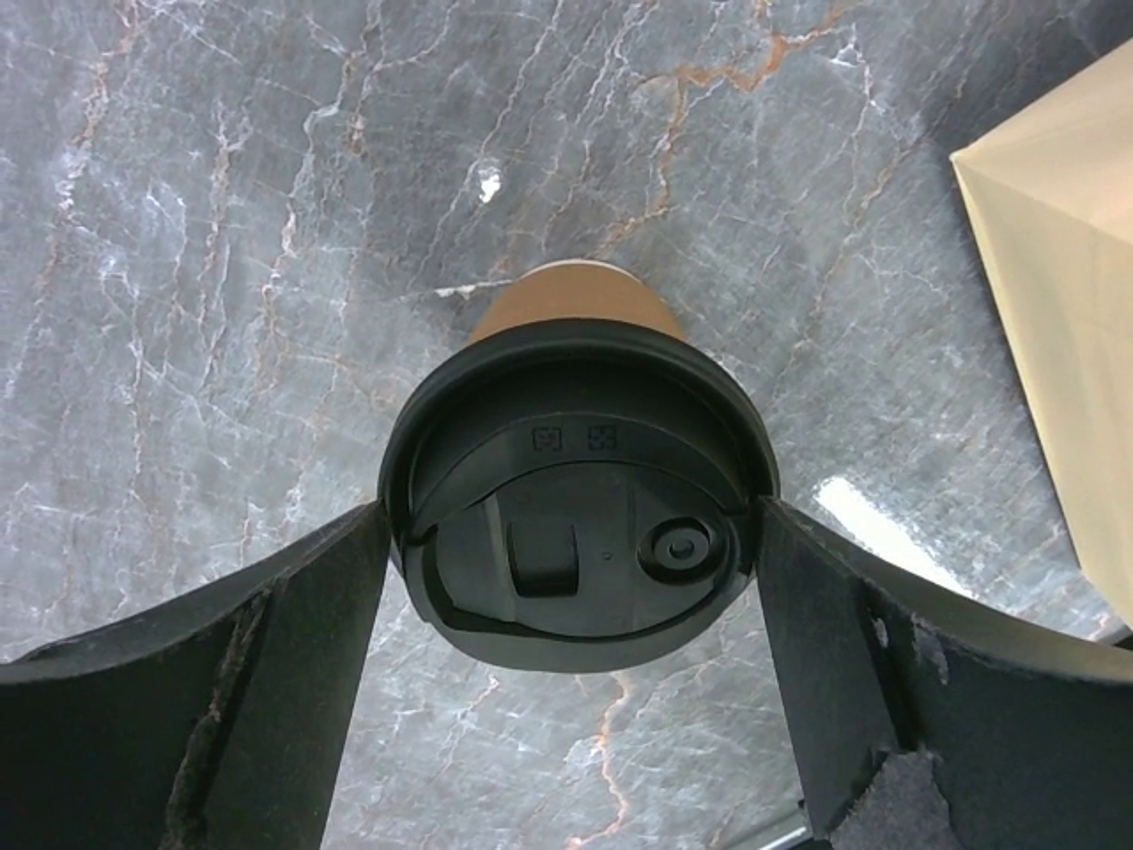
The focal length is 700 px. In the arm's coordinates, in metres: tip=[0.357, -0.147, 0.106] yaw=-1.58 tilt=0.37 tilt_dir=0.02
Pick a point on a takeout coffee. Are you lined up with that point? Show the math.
Takeout coffee: at (576, 480)
Going straight down, the gripper lands at: (568, 513)
Offset right in the image: about 0.002 m
Offset up in the image: about 0.016 m
Image right, in the arm's axes = (cos(yaw), sin(yaw)) = (cos(-1.58), sin(-1.58)) = (-0.009, -1.000)
Image up, in the arm's axes = (-sin(yaw), cos(yaw)) = (1.000, -0.009)
Move = offset right * image right + offset up * image up = 0.002 * (-0.009, -1.000) + 0.016 * (1.000, -0.009) = (0.016, -0.002) m
New position = tip + move = (0.357, -0.147) + (0.016, -0.002) = (0.373, -0.149) m
Distance to move = sqrt(0.016^2 + (-0.002)^2) = 0.016 m
Lined up (within 0.02 m)? 0.016 < 0.02, so yes
